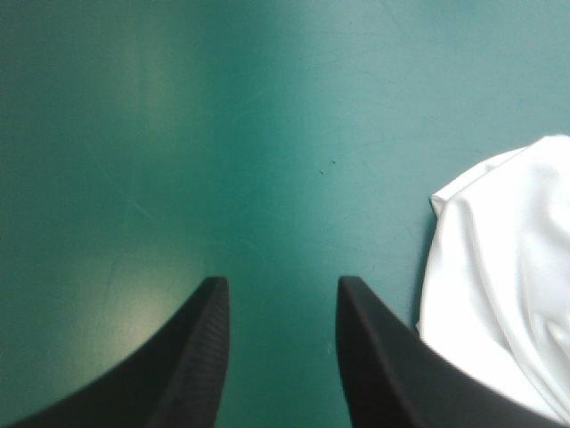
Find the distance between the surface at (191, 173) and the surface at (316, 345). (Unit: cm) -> 17.4 cm.
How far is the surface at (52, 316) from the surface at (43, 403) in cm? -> 6.6 cm.
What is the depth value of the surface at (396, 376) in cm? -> 7.2 cm.
